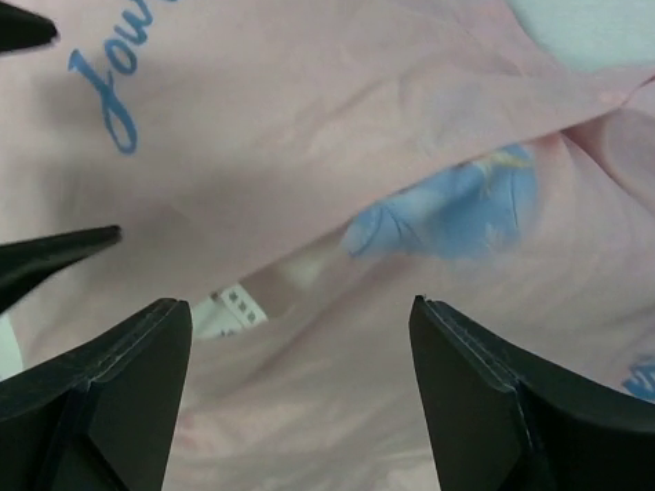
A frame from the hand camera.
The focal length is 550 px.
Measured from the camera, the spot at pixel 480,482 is 9.4cm away.
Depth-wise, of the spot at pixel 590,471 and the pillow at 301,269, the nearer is the spot at pixel 590,471.
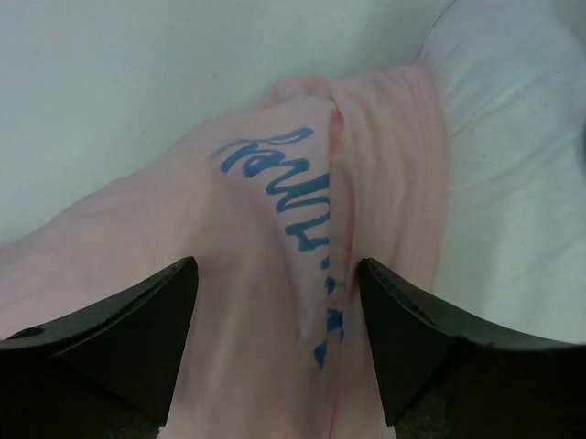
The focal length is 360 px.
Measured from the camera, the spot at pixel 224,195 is 17.5cm away.
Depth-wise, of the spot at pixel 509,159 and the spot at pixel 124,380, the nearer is the spot at pixel 124,380.
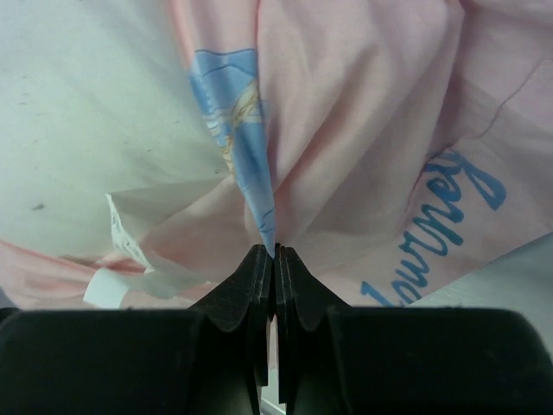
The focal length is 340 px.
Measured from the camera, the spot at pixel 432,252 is 19.0cm away.
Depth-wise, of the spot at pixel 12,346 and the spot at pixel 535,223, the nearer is the spot at pixel 12,346.
